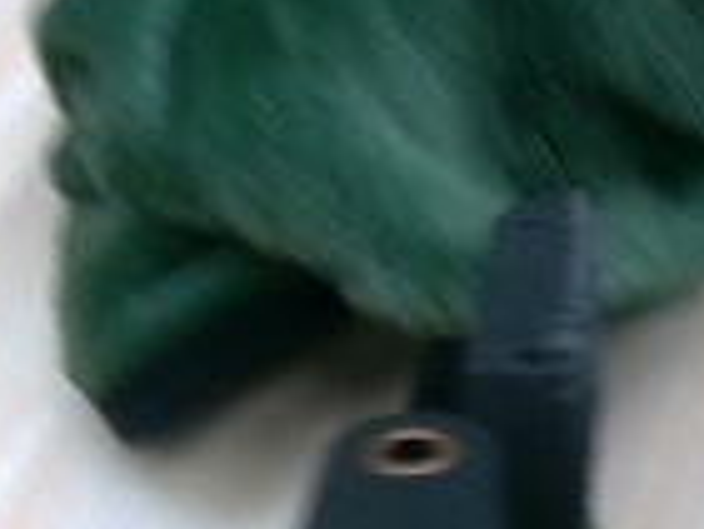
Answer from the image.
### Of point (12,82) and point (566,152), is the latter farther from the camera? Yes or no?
No.

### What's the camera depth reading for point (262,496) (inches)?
7

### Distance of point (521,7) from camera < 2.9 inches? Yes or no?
No.

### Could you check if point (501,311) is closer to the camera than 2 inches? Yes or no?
No.

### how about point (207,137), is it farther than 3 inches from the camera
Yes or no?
Yes.

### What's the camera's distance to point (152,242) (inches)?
7

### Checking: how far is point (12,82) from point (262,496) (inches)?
4

